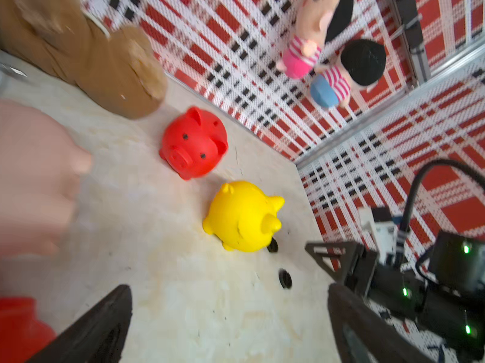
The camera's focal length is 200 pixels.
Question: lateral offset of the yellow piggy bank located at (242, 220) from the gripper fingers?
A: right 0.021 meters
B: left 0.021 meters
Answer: A: right 0.021 meters

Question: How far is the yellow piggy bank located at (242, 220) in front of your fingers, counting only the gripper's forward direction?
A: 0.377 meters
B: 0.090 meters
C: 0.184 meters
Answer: C: 0.184 meters

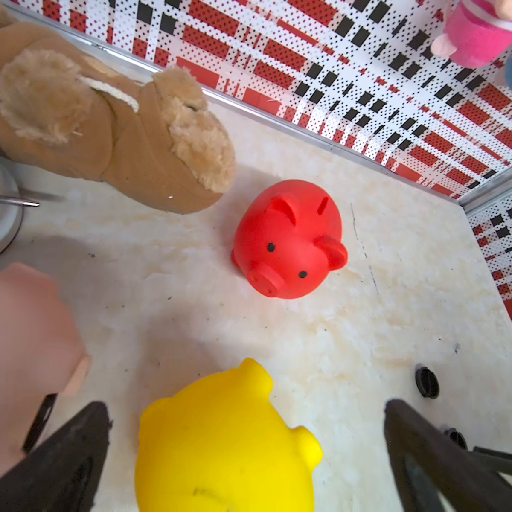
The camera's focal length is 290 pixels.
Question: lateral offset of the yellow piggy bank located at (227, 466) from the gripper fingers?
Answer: left 0.009 meters

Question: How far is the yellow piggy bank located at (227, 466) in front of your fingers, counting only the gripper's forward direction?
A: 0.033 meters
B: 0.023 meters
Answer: B: 0.023 meters

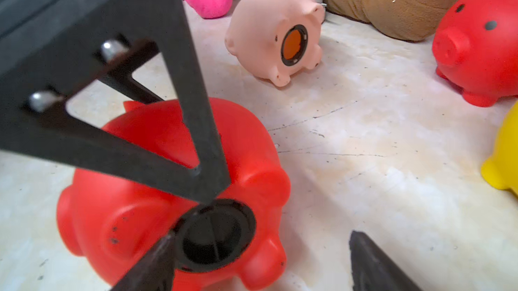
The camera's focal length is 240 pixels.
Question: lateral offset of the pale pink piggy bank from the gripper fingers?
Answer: right 0.011 meters

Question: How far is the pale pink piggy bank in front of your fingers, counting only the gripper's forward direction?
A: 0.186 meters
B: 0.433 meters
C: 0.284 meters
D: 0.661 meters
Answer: A: 0.186 meters

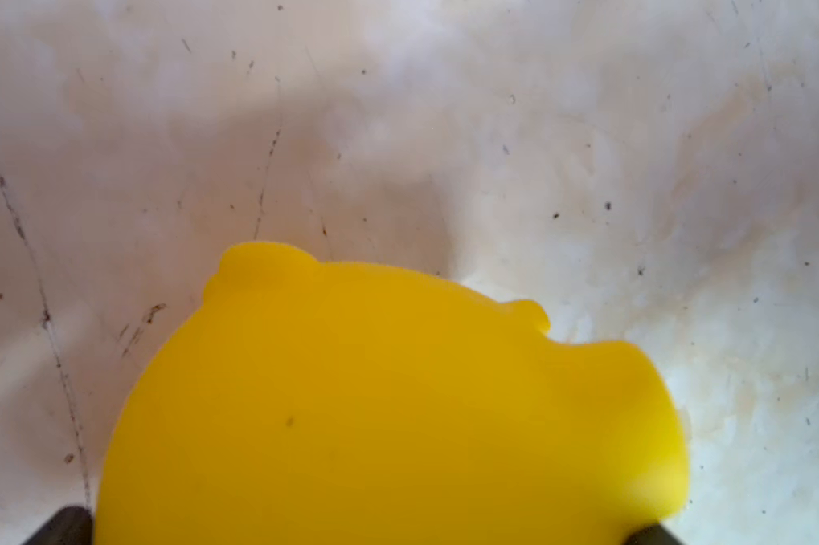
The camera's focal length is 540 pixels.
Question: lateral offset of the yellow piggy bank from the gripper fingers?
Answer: right 0.005 meters

